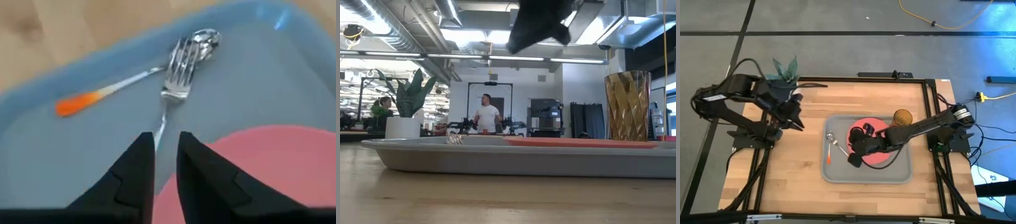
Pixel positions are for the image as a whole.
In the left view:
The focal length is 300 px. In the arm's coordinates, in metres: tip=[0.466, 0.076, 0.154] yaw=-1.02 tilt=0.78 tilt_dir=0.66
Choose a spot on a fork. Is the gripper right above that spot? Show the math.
Fork: at (176, 79)
Going straight down, the gripper lands at: (174, 190)
Error right in the image ~ 0.007 m
Error up in the image ~ 0.106 m
Image right, in the arm's axes = (cos(yaw), sin(yaw)) = (cos(-1.02), sin(-1.02)) = (0.523, -0.852)
Image up, in the arm's axes = (-sin(yaw), cos(yaw)) = (0.852, 0.523)
Move = error right * image right + error up * image up = 0.007 * (0.523, -0.852) + 0.106 * (0.852, 0.523) = (0.094, 0.049) m
Target = tip + move = (0.466, 0.076) + (0.094, 0.049) = (0.560, 0.125) m
Length of the move = sqrt(0.094**2 + 0.049**2) = 0.106 m
Lined up (within 0.02 m)? 0.106 >= 0.02, so no
